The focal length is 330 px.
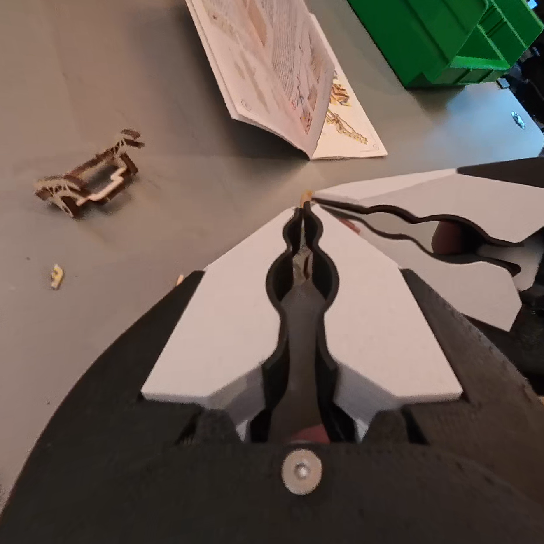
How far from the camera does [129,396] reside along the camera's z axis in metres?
0.07

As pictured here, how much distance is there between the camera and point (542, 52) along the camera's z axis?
1.55 m

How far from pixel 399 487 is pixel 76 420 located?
56 millimetres

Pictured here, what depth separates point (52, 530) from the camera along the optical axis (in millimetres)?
50

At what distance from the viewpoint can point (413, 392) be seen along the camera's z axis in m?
0.06

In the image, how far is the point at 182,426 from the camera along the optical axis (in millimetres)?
63

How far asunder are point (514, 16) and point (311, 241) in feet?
1.65

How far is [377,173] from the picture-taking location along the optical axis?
0.858 ft

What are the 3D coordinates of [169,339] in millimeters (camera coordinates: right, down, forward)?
(-22, 14, 79)

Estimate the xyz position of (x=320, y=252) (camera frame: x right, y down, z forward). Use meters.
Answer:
(0.016, -0.007, 0.101)

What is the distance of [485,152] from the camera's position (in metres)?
0.38

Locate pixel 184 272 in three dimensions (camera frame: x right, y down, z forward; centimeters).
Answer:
(-4.0, -0.1, 16.4)

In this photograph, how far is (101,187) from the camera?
159 millimetres

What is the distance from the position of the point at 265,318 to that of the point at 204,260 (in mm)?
95

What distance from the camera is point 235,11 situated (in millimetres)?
211

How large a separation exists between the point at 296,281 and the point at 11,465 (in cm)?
13.1

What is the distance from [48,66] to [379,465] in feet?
0.70

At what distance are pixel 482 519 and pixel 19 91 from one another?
215mm
